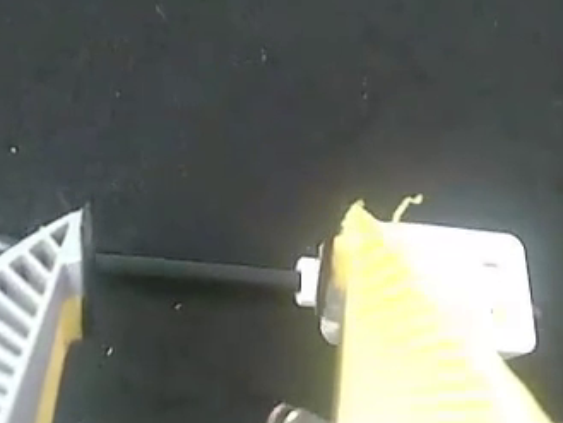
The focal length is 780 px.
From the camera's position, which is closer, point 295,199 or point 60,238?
point 60,238

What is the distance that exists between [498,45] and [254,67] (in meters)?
0.089

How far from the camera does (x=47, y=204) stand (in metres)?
0.192

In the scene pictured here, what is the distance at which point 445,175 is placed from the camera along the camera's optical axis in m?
0.244

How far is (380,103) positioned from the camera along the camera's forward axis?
0.815 ft

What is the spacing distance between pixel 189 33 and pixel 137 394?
4.29 inches

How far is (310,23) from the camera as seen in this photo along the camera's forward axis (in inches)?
9.98

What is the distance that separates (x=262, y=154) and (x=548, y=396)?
98 millimetres

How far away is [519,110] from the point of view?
0.264 m

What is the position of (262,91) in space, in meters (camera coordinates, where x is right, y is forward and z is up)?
(-0.005, 0.236, 0.036)

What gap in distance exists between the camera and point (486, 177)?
9.78 inches

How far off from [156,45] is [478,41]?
112mm

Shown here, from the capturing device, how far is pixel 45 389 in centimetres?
10.1

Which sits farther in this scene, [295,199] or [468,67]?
[468,67]

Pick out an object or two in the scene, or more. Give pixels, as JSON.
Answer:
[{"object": "black cord", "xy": [175, 271]}]

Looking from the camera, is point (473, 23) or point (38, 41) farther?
point (473, 23)

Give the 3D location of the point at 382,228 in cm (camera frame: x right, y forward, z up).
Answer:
(1.6, 12.7, -0.3)

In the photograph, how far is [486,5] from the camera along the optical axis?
28.0 centimetres
